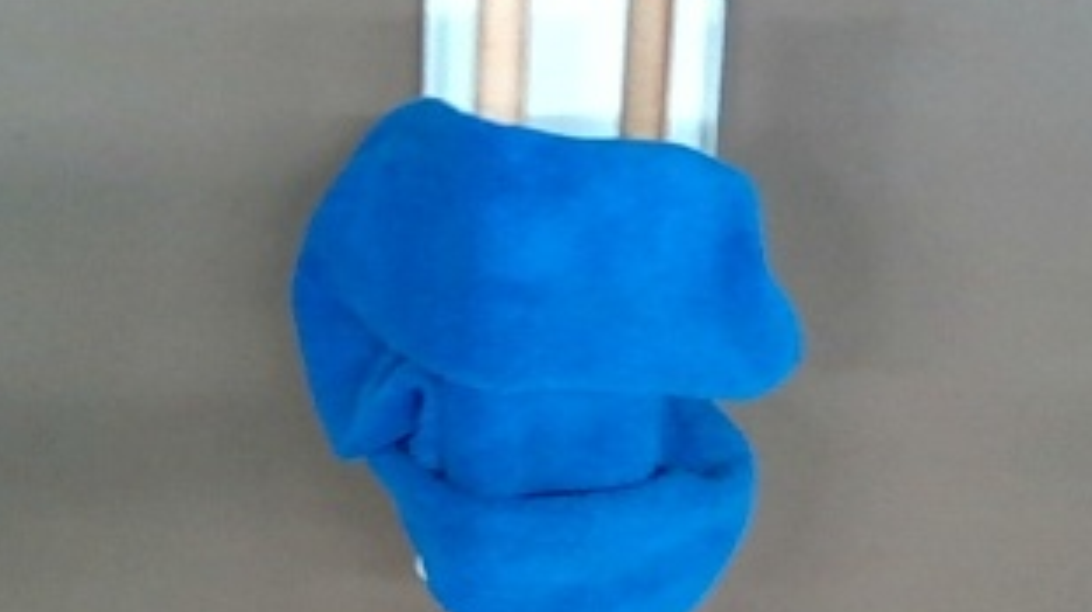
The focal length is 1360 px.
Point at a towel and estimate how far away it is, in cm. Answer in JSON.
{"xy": [526, 306], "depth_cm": 37.4}
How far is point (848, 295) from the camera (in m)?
0.521
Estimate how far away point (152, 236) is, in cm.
50.0
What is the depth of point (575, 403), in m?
0.399
